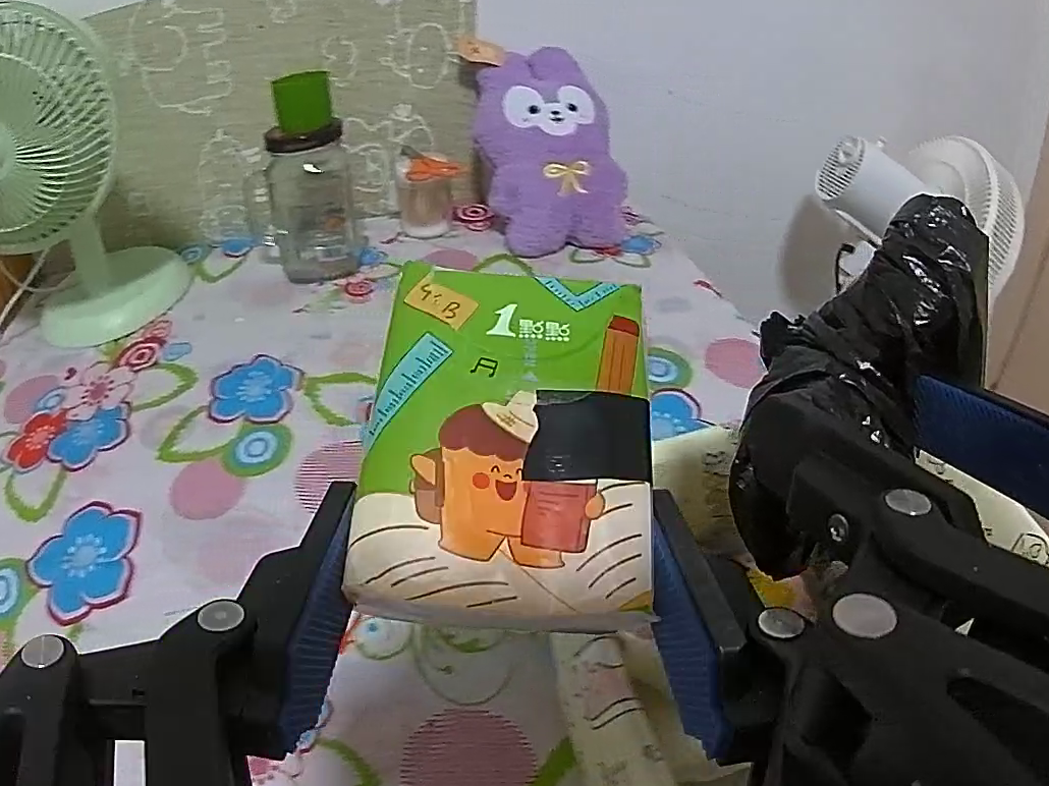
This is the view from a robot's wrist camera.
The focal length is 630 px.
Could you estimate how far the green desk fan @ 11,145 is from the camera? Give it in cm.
About 35 cm.

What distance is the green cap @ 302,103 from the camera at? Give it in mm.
The green cap @ 302,103 sits about 488 mm away.

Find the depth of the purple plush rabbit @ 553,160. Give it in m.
Close to 0.57 m.

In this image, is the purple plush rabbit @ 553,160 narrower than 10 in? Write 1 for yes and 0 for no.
1

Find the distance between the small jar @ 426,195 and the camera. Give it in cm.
It's 61 cm away.

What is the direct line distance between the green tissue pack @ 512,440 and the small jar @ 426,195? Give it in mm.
They're about 529 mm apart.

